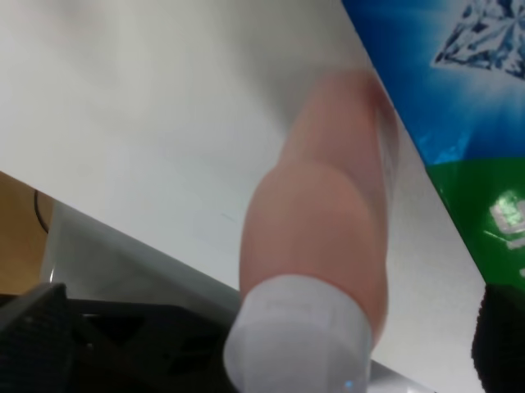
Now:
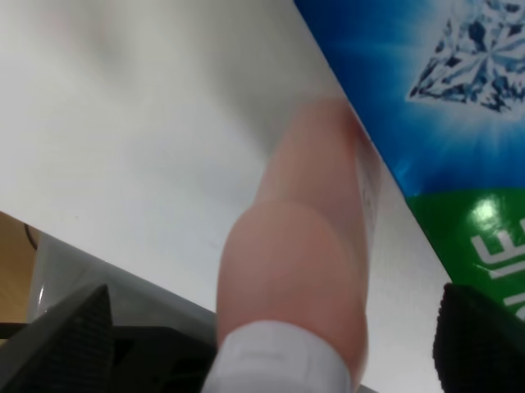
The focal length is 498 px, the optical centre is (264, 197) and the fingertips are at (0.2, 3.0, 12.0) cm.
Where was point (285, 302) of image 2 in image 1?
[309, 257]
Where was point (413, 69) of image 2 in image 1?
[440, 34]
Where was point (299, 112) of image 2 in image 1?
[321, 84]
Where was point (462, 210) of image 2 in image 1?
[483, 179]
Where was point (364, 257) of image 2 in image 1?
[384, 220]
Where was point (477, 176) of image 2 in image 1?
[499, 145]
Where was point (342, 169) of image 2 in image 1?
[364, 136]
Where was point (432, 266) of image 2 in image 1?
[452, 243]
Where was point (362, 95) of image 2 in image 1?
[387, 60]
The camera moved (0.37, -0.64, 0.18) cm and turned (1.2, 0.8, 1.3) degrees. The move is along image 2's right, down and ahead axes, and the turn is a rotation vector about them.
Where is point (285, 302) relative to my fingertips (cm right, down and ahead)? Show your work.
In image 1: (309, 257)
Lens distortion: small
With the camera's turn undone = (309, 257) rotated by (-1.2, -0.8, -1.3) degrees = (304, 267)
Parallax in y = 267 - 302 = -35 px
Pixels from centre = 267 - 197 = 70 px
Depth = (focal length * move down - pixels from centre * move ahead) / parallax = (498 * (-0.64) - 70 * 0.18) / (-35) = (-318.72 - 12.6) / (-35) = -331.32 / (-35) = 9.5 cm
Right of the camera = (x - centre x) * depth / focal length = (285 - 264) * 9.5 / 498 = 0.4 cm
Down from the camera = (y - centre y) * depth / focal length = (302 - 197) * 9.5 / 498 = 2.0 cm
From the fingertips = (right, down, depth) - fingertips = (0.4, 2.0, 9.5) - (0.2, 3.0, 12.0) = (0.2, -1.0, -2.5) cm
Would the fingertips close on that exact spot? no
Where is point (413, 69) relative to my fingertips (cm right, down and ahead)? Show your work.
In image 1: (440, 34)
Lens distortion: small
With the camera's turn undone = (440, 34) rotated by (-1.2, -0.8, -1.3) degrees = (428, 42)
Parallax in y = 42 - 69 = -27 px
Pixels from centre = 42 - 197 = -155 px
Depth = (focal length * move down - pixels from centre * move ahead) / parallax = (498 * (-0.64) - (-155) * 0.18) / (-27) = (-318.72 - (-27.9)) / (-27) = -290.82 / (-27) = 10.8 cm
Right of the camera = (x - centre x) * depth / focal length = (413 - 264) * 10.8 / 498 = 3.2 cm
Down from the camera = (y - centre y) * depth / focal length = (69 - 197) * 10.8 / 498 = -2.8 cm
From the fingertips = (right, down, depth) - fingertips = (3.2, -2.8, 10.8) - (0.2, 3.0, 12.0) = (3.0, -5.8, -1.2) cm
Would the fingertips close on that exact spot? no
